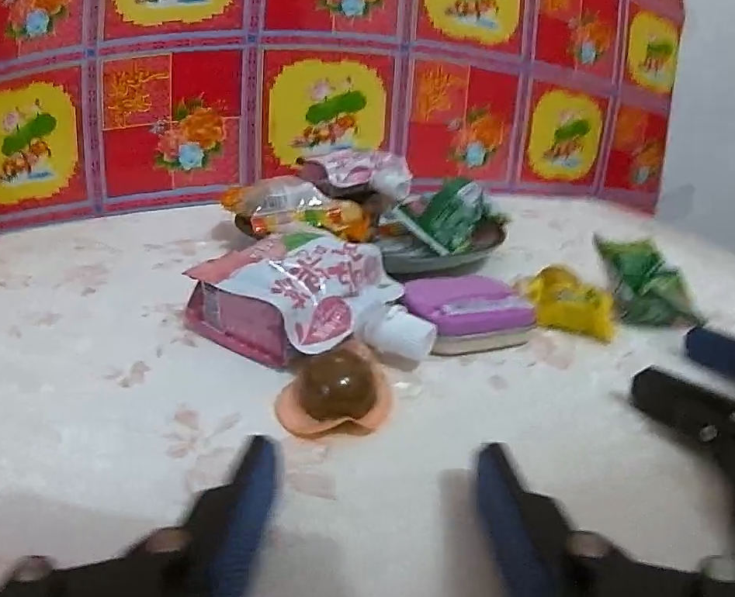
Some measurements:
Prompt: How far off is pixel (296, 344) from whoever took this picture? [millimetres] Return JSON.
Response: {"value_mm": 164}

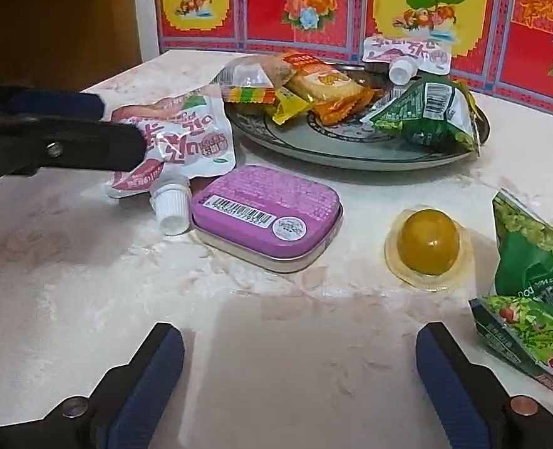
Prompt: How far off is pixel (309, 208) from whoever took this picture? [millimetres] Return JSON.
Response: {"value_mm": 154}

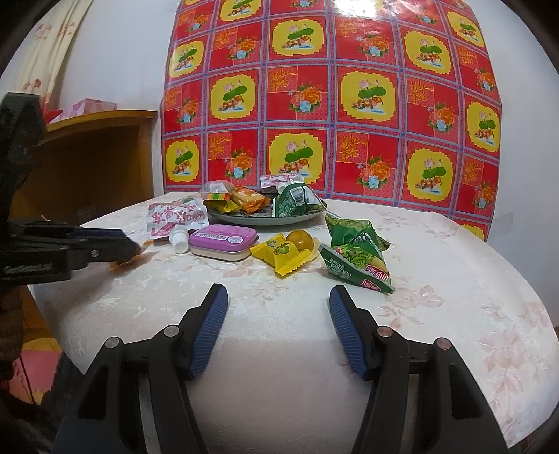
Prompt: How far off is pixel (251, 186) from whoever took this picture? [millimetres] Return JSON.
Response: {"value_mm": 474}

